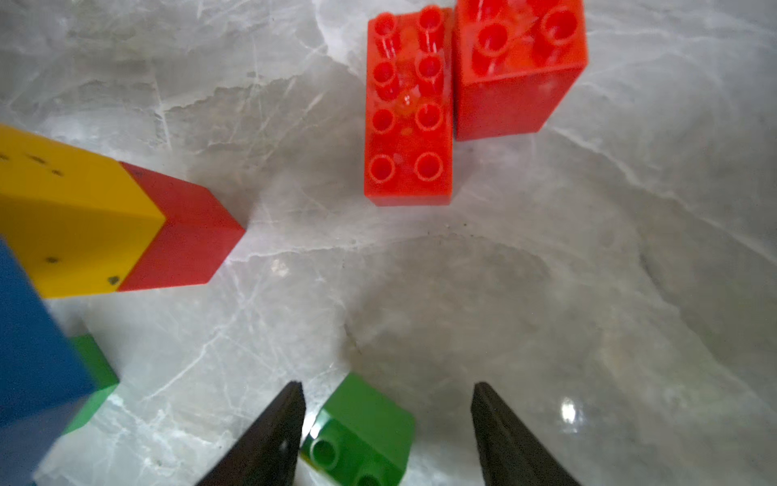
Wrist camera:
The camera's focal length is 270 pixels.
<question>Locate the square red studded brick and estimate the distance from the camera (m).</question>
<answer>(522, 71), 0.073 meters</answer>
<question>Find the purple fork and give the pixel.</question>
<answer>Not in frame.</answer>
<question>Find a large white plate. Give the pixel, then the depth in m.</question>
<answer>Can't see any large white plate.</answer>
